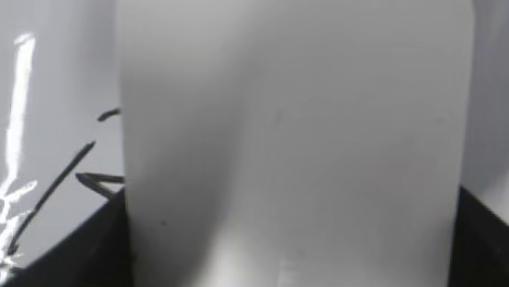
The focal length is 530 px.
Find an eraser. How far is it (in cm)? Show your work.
Pixel: (291, 143)
Endpoints: (124, 157), (461, 157)
Apparent span = 461 − 124 = 337 px
Actual span ≈ 6.1 cm
Distance from the camera = focal length × actual span ÷ apparent span = 530 × 6.1 ÷ 337 = 9.6 cm
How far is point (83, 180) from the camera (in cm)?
14.6
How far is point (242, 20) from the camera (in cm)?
9.2
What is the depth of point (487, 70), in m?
0.118
